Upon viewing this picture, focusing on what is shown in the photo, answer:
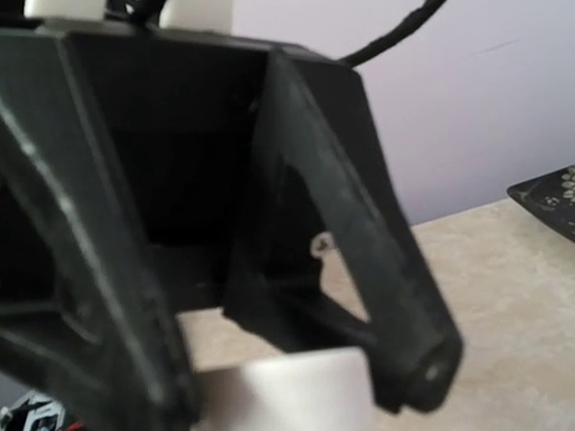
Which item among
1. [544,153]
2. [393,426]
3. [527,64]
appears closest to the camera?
[393,426]

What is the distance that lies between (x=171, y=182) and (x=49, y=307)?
4.2 centimetres

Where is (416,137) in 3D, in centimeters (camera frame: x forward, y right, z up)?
(77.3, 15.9, 9.6)

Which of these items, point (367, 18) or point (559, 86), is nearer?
point (367, 18)

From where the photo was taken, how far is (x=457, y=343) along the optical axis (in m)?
0.095

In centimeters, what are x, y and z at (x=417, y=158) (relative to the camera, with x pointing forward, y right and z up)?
(78.4, 16.2, 7.1)

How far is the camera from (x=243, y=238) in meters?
0.152

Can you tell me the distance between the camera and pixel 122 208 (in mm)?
85

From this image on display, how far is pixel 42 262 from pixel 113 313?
5.0 cm

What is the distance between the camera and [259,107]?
5.63 inches

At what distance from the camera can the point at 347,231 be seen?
0.112 m

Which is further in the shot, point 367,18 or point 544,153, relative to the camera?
point 544,153

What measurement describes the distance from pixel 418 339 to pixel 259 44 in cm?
8.1

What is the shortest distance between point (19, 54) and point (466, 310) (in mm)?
538

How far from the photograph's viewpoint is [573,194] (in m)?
0.711

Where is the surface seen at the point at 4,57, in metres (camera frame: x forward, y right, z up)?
(0.098, -0.047, 0.026)

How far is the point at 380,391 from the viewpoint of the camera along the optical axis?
0.104 metres

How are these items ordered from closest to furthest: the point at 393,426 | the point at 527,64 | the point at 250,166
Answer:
the point at 250,166
the point at 393,426
the point at 527,64

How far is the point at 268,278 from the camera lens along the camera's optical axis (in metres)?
0.145

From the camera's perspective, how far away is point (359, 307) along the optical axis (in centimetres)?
62.6

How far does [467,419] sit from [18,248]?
41.9cm

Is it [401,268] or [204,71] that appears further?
[204,71]

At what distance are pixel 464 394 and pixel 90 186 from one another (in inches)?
17.91
